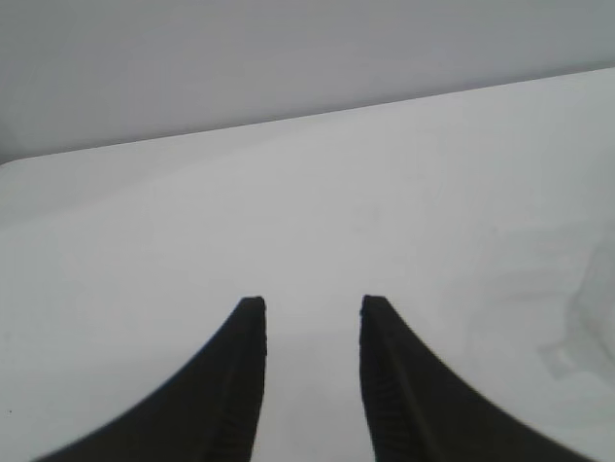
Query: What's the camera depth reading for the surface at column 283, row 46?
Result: approx. 41.1 cm
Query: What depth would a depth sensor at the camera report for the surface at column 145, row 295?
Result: approx. 30.0 cm
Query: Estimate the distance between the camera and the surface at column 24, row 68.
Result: approx. 40.5 cm
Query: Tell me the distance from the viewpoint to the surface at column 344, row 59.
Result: approx. 42.3 cm
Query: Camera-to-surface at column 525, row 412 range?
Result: approx. 21.7 cm
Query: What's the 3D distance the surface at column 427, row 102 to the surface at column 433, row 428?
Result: approx. 41.0 cm
